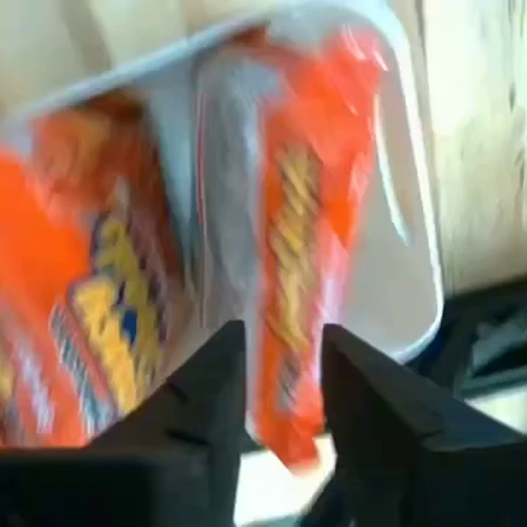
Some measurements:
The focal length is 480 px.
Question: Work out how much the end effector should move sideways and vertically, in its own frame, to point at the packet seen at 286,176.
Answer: 0.1 cm right, 3.6 cm up

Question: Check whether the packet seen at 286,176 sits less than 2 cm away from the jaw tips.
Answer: no

